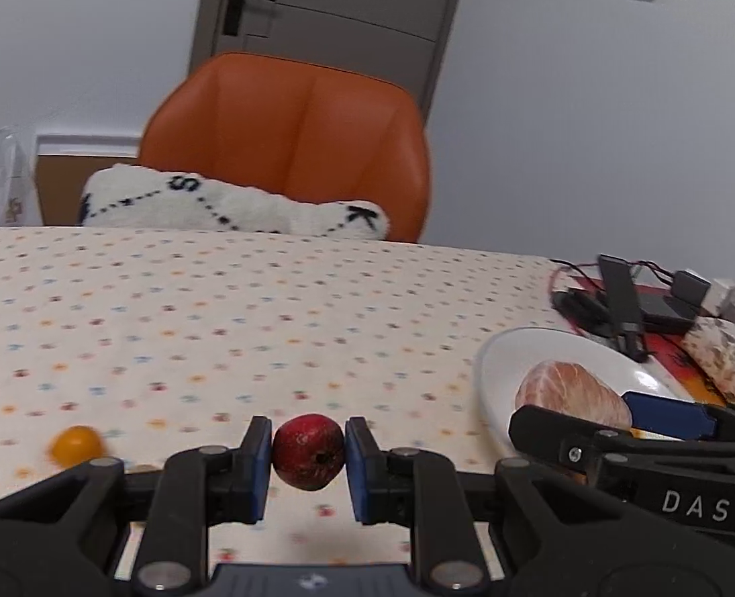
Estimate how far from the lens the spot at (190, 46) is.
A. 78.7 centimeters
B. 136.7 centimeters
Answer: B. 136.7 centimeters
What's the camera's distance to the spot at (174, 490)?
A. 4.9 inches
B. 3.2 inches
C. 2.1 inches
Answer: B. 3.2 inches
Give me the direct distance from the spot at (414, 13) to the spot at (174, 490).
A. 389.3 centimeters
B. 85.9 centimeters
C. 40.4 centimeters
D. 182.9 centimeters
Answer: D. 182.9 centimeters
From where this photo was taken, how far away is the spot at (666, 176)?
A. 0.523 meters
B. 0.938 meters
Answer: B. 0.938 meters
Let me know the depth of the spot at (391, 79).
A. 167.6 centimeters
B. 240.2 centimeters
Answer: A. 167.6 centimeters
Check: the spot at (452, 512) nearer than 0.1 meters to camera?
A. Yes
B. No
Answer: A. Yes
